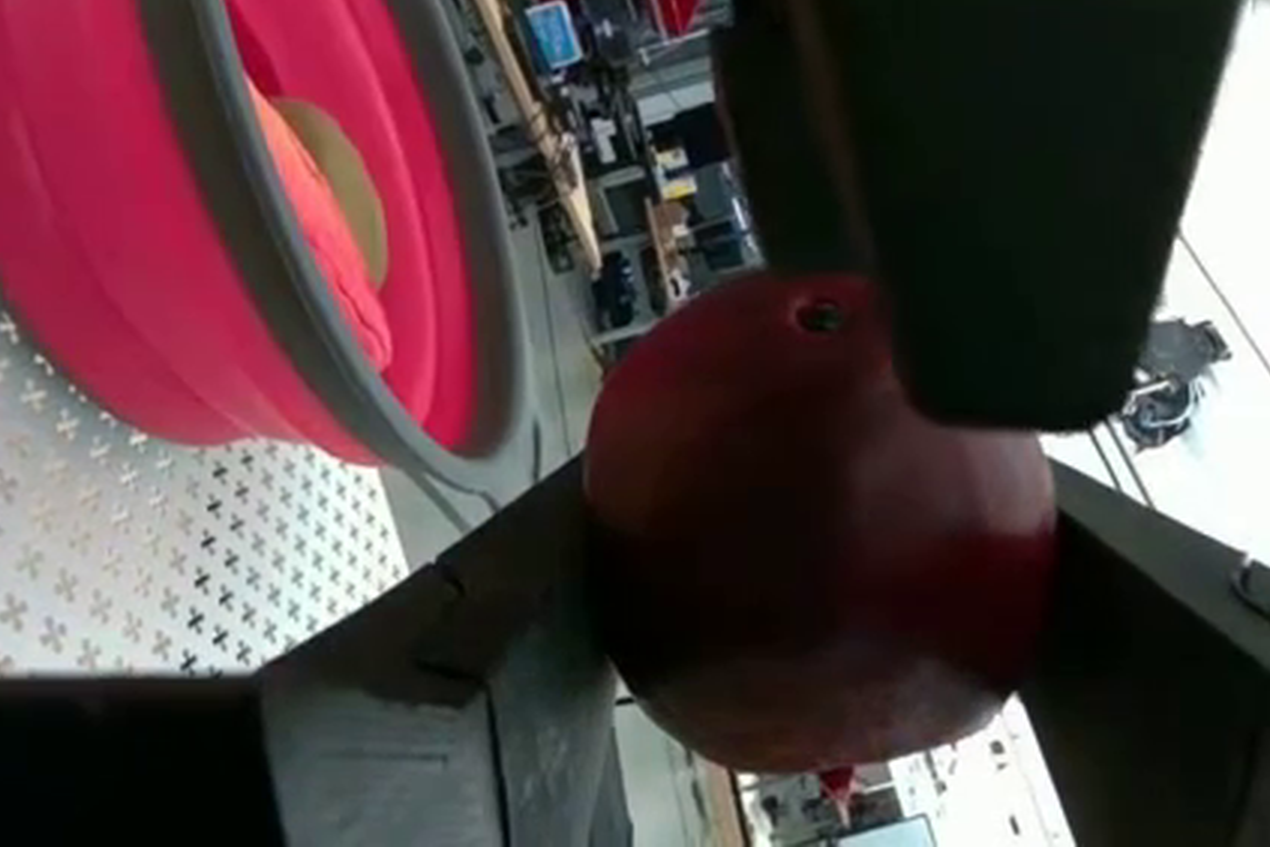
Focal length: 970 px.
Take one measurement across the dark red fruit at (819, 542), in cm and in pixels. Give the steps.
Physical span ≈ 4.3 cm
Edge pixels: (819, 277), (819, 767)
Span in pixels = 767 - 277 = 490 px
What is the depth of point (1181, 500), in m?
4.15
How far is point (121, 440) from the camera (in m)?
0.23
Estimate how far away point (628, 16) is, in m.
5.34
